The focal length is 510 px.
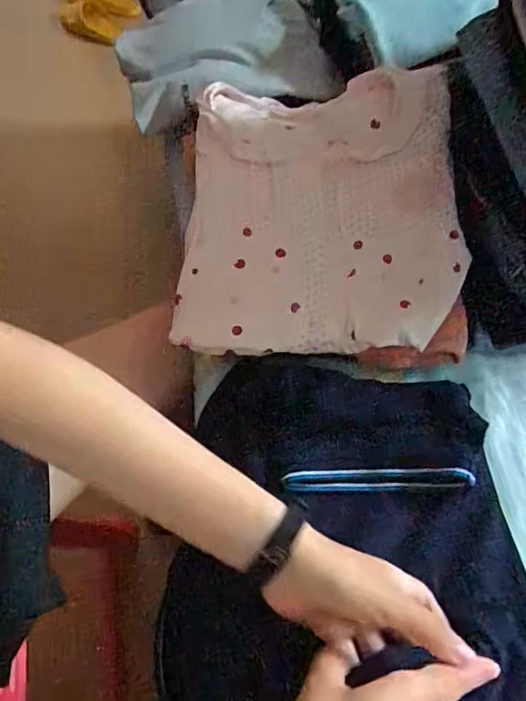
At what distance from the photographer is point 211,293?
0.439 metres

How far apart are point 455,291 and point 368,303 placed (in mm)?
76

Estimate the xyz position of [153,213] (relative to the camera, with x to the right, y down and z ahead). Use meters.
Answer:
(-0.150, -0.189, 0.694)

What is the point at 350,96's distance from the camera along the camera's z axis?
1.726 feet

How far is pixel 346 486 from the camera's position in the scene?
423mm

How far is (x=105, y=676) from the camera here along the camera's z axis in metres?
0.426

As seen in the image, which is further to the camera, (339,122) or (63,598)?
(339,122)

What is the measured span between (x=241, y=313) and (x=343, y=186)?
165mm

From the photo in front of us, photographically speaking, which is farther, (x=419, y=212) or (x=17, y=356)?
(x=419, y=212)

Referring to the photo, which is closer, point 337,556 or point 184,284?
point 337,556

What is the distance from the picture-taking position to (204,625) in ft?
1.481

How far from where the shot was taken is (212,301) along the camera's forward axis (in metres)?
0.437

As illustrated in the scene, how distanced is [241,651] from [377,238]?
1.260 feet

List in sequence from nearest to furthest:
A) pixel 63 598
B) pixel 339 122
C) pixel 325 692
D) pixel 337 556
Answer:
pixel 325 692 < pixel 337 556 < pixel 63 598 < pixel 339 122

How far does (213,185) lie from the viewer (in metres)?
0.482

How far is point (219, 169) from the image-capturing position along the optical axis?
493 millimetres

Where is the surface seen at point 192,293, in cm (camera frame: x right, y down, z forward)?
(-6.1, -4.9, 44.0)

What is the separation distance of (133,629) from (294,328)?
0.297 m

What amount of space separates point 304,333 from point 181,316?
0.350 feet

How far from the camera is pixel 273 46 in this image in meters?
0.641

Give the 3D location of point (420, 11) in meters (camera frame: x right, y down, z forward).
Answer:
(0.181, -0.391, 0.587)

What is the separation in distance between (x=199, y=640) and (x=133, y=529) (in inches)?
4.36

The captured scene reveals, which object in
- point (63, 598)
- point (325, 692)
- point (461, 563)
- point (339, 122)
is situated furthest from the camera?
point (339, 122)
